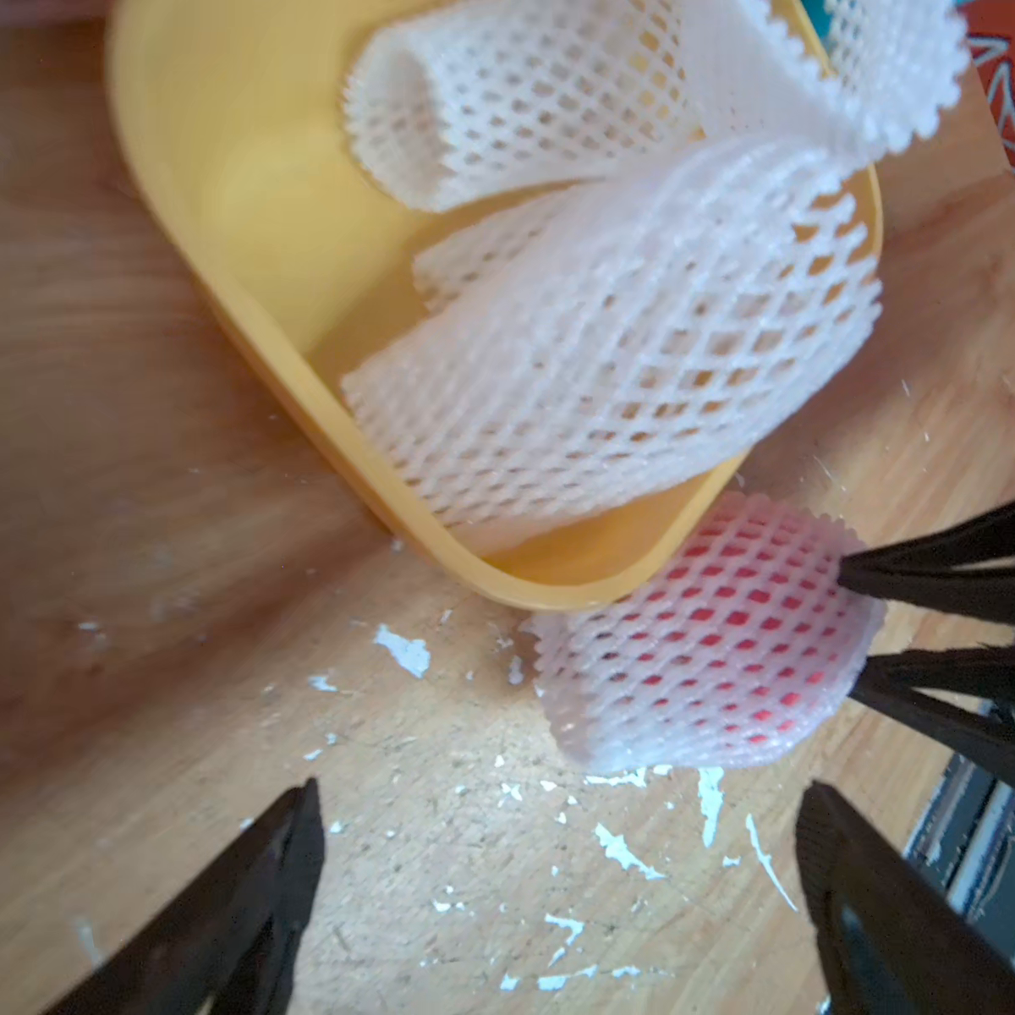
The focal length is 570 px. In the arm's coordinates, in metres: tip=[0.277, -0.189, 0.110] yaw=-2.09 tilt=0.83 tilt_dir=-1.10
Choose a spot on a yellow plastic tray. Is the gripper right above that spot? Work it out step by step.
Yellow plastic tray: at (294, 241)
Spot straight below the gripper: (404, 722)
Error right in the picture ~ -0.041 m
Error up in the picture ~ 0.133 m
Picture right, in the arm's axes = (cos(yaw), sin(yaw)) = (cos(-2.09), sin(-2.09)) = (-0.496, -0.868)
Picture up, in the arm's axes = (-sin(yaw), cos(yaw)) = (0.868, -0.496)
Move = error right * picture right + error up * picture up = -0.041 * (-0.496, -0.868) + 0.133 * (0.868, -0.496) = (0.136, -0.030) m
Target = tip + move = (0.277, -0.189) + (0.136, -0.030) = (0.413, -0.219) m
Length of the move = sqrt(0.136**2 + (-0.030)**2) = 0.139 m
Lined up (within 0.02 m)? 0.139 >= 0.02, so no
